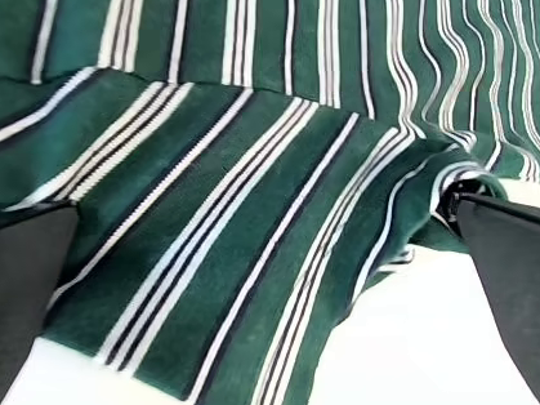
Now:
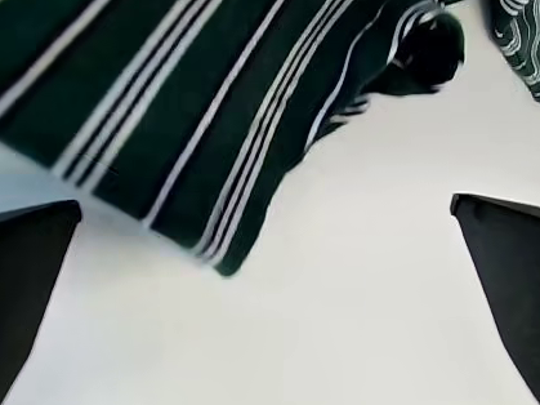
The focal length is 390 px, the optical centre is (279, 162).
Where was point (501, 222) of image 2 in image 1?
on the gripper
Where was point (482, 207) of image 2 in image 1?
on the gripper
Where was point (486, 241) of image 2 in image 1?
on the gripper
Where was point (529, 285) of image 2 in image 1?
on the gripper
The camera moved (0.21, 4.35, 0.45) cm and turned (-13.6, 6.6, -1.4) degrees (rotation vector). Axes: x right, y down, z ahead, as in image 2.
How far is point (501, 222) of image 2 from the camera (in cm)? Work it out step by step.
Same point in image 1: it moves with the camera, so can't triangulate
Estimated depth ≈ 8.0 cm
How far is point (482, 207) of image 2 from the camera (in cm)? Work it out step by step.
Same point in image 1: it moves with the camera, so can't triangulate
Estimated depth ≈ 8.8 cm
